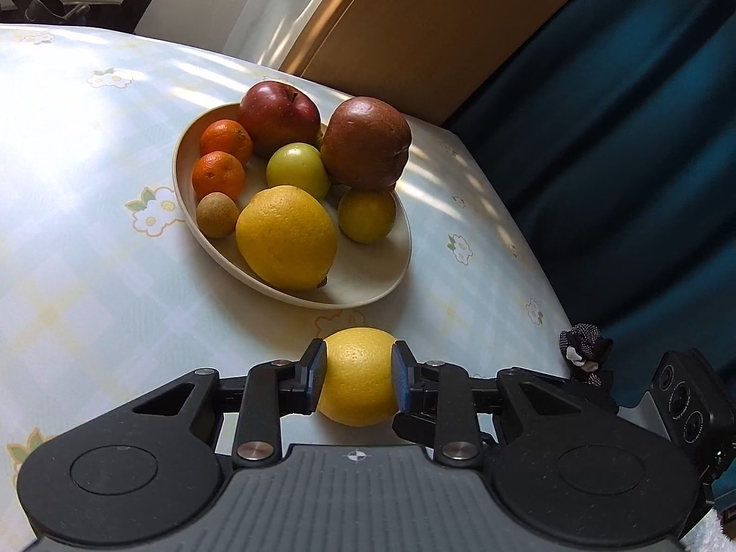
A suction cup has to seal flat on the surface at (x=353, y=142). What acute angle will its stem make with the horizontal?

11 degrees

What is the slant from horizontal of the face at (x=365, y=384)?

33 degrees

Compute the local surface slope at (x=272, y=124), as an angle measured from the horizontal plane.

72 degrees

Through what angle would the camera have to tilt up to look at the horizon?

41 degrees

